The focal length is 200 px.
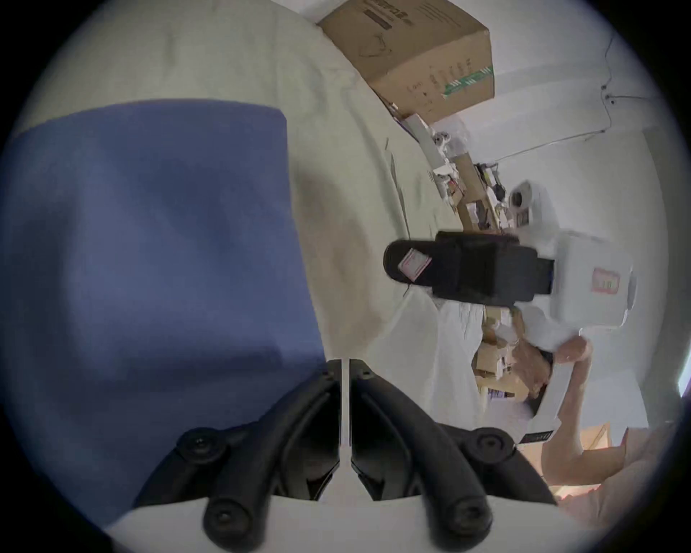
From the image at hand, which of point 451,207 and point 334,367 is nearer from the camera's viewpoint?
point 334,367

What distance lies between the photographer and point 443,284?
0.135 meters

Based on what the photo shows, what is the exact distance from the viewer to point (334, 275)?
16.5cm

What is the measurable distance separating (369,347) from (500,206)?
2.697 m

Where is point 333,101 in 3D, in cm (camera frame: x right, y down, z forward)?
(-1.9, -27.1, 24.0)

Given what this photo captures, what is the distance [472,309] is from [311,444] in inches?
25.88

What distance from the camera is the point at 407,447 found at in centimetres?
4.6

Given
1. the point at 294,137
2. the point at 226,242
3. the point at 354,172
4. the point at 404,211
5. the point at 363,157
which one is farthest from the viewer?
the point at 404,211

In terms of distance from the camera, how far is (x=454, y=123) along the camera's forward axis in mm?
844

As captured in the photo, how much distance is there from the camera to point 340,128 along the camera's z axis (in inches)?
9.07

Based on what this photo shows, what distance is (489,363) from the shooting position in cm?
158.7

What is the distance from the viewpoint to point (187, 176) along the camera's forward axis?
0.085 meters

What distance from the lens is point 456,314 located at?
499 millimetres

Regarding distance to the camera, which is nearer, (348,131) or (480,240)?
(480,240)

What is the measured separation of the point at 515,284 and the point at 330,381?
12.1cm

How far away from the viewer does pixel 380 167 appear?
0.288m

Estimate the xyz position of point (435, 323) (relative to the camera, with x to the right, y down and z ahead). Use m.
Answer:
(0.130, 0.068, 0.276)

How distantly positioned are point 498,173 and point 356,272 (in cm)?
308.6

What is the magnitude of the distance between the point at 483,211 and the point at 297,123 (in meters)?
1.614

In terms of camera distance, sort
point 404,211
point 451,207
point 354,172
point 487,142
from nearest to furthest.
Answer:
point 354,172 < point 404,211 < point 451,207 < point 487,142

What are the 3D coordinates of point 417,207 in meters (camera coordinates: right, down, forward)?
(0.141, -0.138, 0.376)

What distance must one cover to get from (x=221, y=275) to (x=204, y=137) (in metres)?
0.096

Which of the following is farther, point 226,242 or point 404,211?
point 404,211
